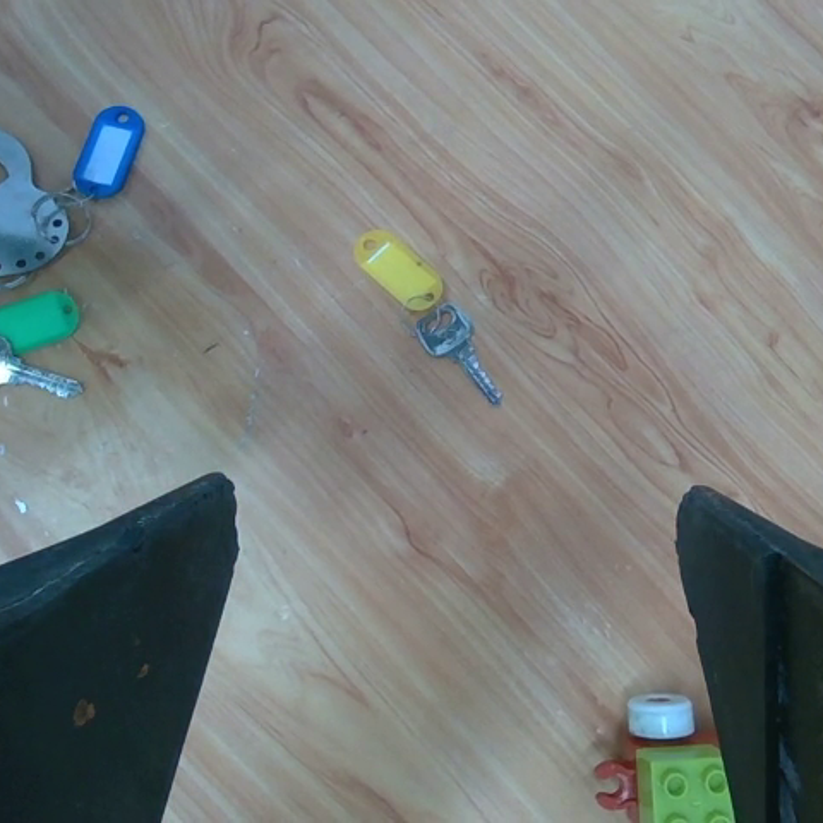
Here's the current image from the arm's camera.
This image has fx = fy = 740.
If the gripper was sweeping rightward in the camera view to line up with the green-tagged key at pixel (35, 321) and stopped now, which describes its error, stopped short or overshot?
Answer:
overshot
Suppose the camera faces due south. Is the green-tagged key at pixel (35, 321) on the east or west side of the yellow-tagged key at pixel (398, 270)?
Answer:
east
